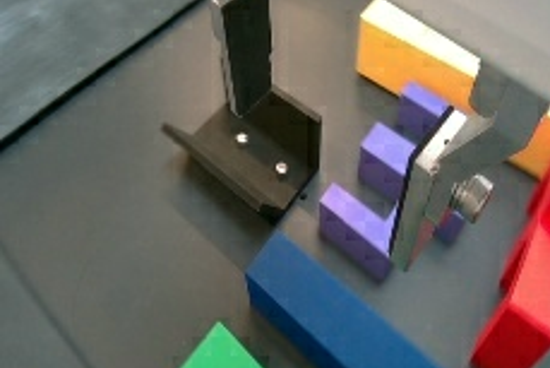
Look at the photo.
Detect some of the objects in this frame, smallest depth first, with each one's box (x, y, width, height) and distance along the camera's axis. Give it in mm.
1. purple block: [319, 183, 75, 98], 301 mm
2. purple block: [358, 123, 58, 79], 335 mm
3. purple block: [396, 82, 53, 60], 367 mm

